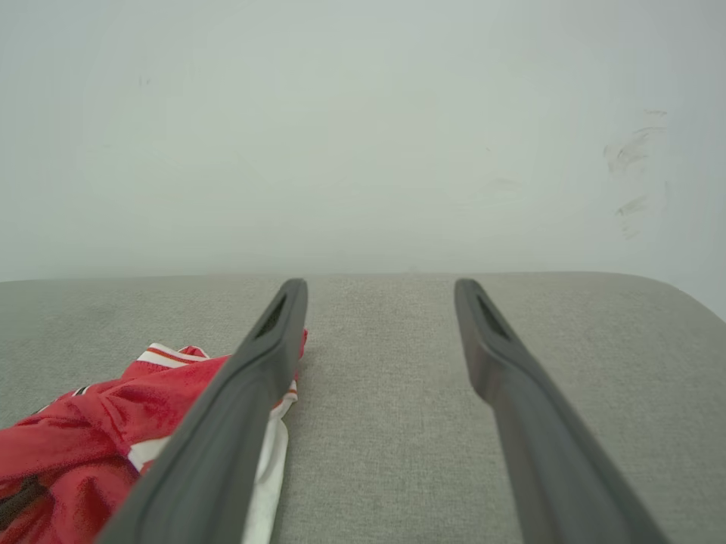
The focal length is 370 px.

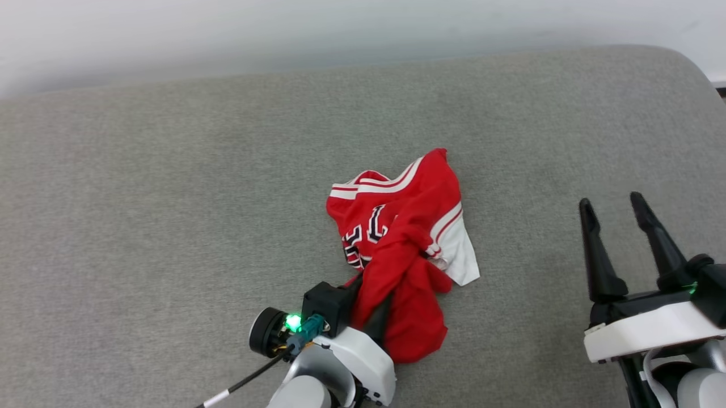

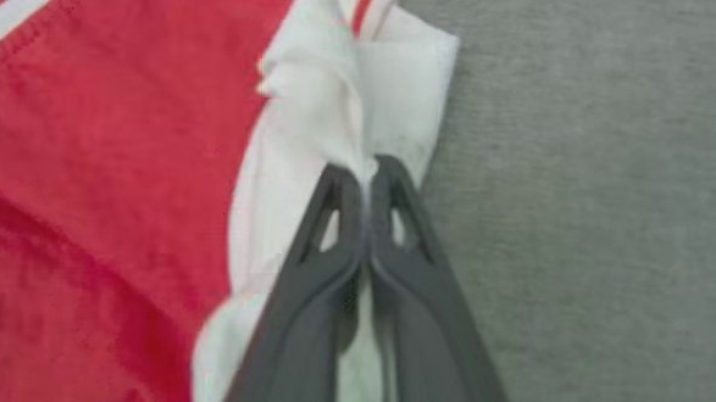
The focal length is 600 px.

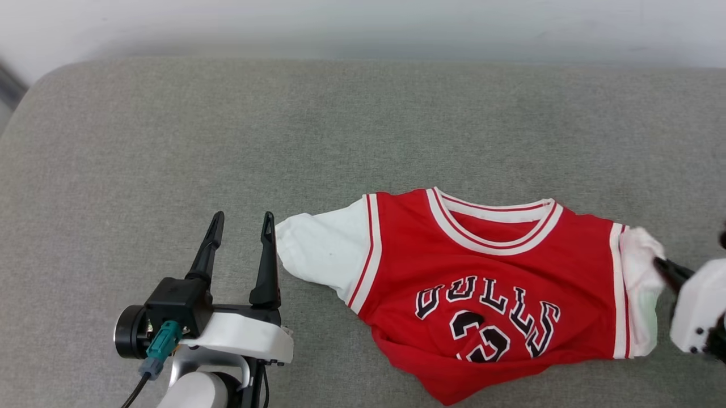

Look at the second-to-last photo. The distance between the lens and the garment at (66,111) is 6 inches.
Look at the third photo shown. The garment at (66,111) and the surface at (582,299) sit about 5 inches from each other.
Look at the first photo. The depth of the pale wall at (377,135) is 22 inches.
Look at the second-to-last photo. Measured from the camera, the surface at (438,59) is 6 inches away.
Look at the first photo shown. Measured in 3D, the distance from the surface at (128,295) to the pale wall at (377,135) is 16 inches.
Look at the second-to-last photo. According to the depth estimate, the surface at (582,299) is 6 inches from the camera.
